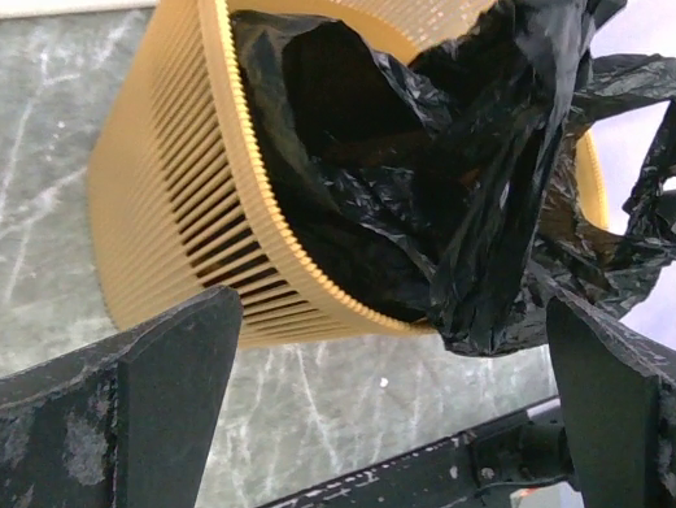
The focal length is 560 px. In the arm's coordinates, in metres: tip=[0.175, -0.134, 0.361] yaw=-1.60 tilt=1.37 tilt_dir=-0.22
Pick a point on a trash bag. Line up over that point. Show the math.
Trash bag: at (421, 151)
Spot straight below the gripper: (64, 399)
Error right in the image ~ 0.044 m
Error up in the image ~ 0.078 m
Image right, in the arm's axes = (cos(yaw), sin(yaw)) = (cos(-1.60), sin(-1.60)) = (-0.029, -1.000)
Image up, in the arm's axes = (-sin(yaw), cos(yaw)) = (1.000, -0.029)
Move = error right * image right + error up * image up = 0.044 * (-0.029, -1.000) + 0.078 * (1.000, -0.029) = (0.077, -0.046) m
Goal = tip + move = (0.175, -0.134) + (0.077, -0.046) = (0.252, -0.180) m
Distance to move = sqrt(0.077**2 + (-0.046)**2) = 0.090 m
Lined up before moving (within 0.02 m)? 0.090 >= 0.02, so no
